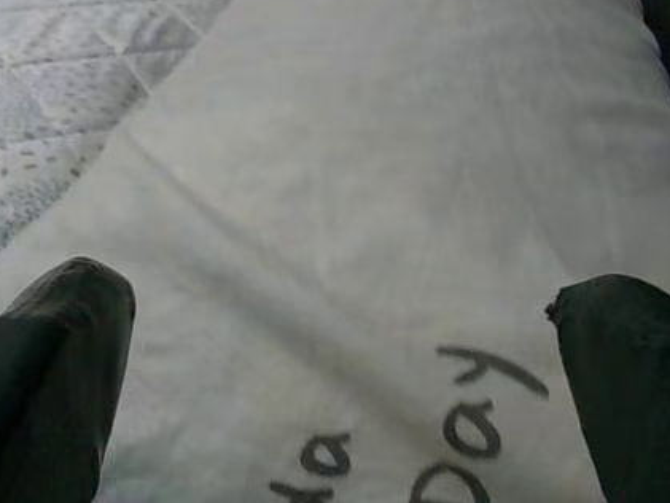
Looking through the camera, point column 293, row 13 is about 13.6 inches away.
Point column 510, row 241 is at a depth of 8.7 inches.
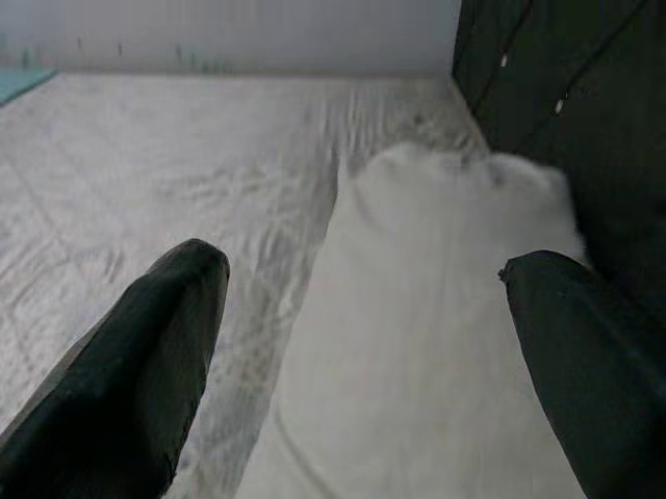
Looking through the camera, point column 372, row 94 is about 44.6 inches away.
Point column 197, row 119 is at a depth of 40.9 inches.
